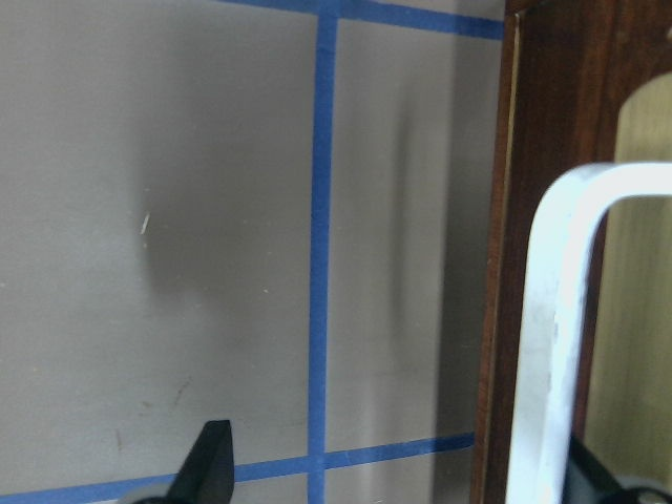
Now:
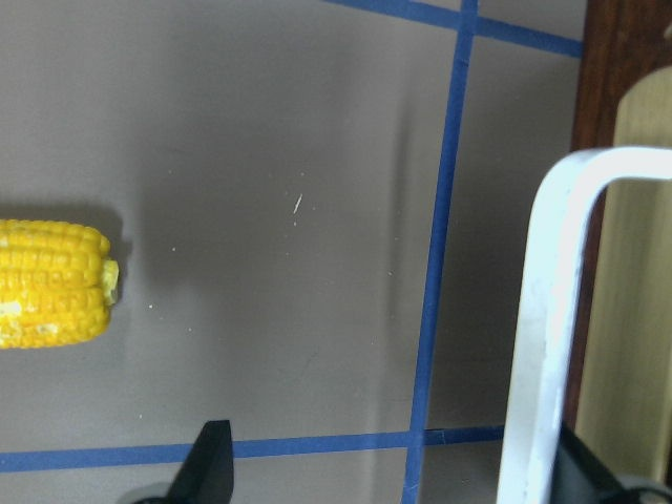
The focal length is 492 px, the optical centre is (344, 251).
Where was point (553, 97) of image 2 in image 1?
[441, 83]
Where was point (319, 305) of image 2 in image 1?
[185, 330]
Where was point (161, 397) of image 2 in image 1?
[8, 442]
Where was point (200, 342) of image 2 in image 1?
[46, 381]
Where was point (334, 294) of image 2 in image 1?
[201, 317]
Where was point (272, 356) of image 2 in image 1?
[136, 389]
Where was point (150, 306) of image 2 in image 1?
out of view
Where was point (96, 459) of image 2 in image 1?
out of view
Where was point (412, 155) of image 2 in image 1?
[277, 159]
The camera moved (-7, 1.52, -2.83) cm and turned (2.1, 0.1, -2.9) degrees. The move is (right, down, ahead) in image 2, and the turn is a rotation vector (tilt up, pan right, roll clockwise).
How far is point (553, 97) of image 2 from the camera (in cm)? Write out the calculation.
Match in image 1: (441, 83)
Lens distortion: small
Without the rotation = (441, 83) rotated by (-2.1, -0.1, 2.9) degrees = (447, 108)
Disparity in x = 447 - 553 = -106 px
Pixels from centre = 447 - 344 = 103 px
Depth = (focal length × move right - pixels from centre × move ahead) / disparity = (492 × (-7) - 103 × (-2.83)) / (-106) = (-3444 - (-291.49)) / (-106) = -3152.51 / (-106) = 29.7 cm
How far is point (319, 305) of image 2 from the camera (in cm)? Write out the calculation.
Match in image 1: (185, 330)
Lens distortion: small
Without the rotation = (185, 330) rotated by (-2.1, -0.1, 2.9) degrees = (179, 340)
Disparity in x = 179 - 319 = -140 px
Pixels from centre = 179 - 344 = -165 px
Depth = (focal length × move right - pixels from centre × move ahead) / disparity = (492 × (-7) - (-165) × (-2.83)) / (-140) = (-3444 - 466.95) / (-140) = -3910.95 / (-140) = 27.9 cm
